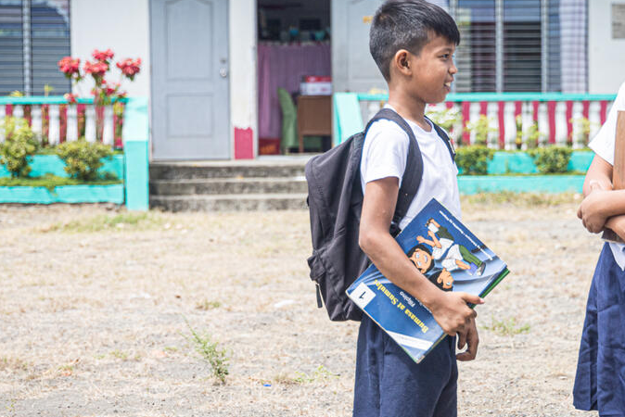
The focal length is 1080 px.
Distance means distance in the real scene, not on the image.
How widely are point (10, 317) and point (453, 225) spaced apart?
4236 mm

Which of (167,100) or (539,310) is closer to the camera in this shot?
(539,310)

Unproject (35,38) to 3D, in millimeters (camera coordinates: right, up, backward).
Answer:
(-3317, 2042, -13227)

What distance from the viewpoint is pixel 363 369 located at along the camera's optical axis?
254 centimetres

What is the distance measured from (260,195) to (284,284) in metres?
4.34

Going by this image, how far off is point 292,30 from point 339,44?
2238mm

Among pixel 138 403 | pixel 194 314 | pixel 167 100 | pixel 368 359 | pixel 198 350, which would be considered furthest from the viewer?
pixel 167 100

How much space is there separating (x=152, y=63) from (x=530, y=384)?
30.8 feet

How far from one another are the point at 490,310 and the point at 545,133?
22.1 ft

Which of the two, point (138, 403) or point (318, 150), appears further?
point (318, 150)

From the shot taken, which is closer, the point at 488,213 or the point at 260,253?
the point at 260,253

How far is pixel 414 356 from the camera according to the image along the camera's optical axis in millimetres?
2370

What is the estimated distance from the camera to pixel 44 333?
18.9 feet

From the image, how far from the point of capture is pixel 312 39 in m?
15.5

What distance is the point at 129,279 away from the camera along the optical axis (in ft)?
24.2

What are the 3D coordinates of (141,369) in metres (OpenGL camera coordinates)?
(-0.79, -0.74, -5.02)

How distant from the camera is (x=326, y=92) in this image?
47.8 ft

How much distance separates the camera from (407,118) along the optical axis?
253 cm

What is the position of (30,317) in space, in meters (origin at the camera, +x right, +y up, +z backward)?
(-1.59, -0.62, -6.17)

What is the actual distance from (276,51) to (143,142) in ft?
14.6

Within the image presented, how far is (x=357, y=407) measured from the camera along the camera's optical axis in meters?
2.53

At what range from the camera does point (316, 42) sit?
1537 cm

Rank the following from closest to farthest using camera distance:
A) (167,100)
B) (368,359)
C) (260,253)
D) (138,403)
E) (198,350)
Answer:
1. (368,359)
2. (138,403)
3. (198,350)
4. (260,253)
5. (167,100)
